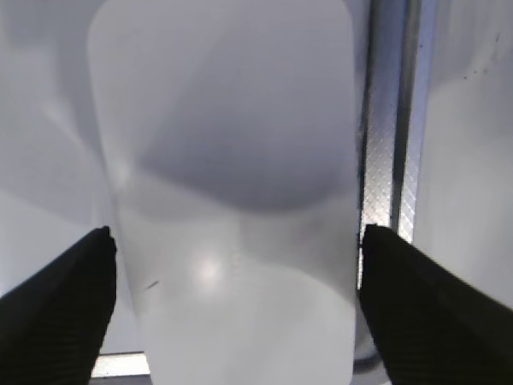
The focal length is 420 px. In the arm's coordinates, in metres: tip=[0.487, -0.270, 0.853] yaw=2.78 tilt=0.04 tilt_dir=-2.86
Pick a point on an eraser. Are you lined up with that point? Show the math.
Eraser: at (223, 138)
Going straight down, the gripper lands at: (233, 204)
Error right in the picture ≈ -0.003 m
Error up in the picture ≈ 0.025 m
Picture right, in the arm's axes = (cos(yaw), sin(yaw)) = (cos(2.78), sin(2.78)) = (-0.935, 0.354)
Picture up, in the arm's axes = (-sin(yaw), cos(yaw)) = (-0.354, -0.935)
Move = error right × picture right + error up × picture up = -0.003 × (-0.935, 0.354) + 0.025 × (-0.354, -0.935) = (-0.006, -0.024) m
New position = tip + move = (0.487, -0.270) + (-0.006, -0.024) = (0.481, -0.294) m
Length of the move = √((-0.006)² + (-0.024)²) = 0.025 m
Lined up (within 0.02 m)? 0.025 ≥ 0.02, so no
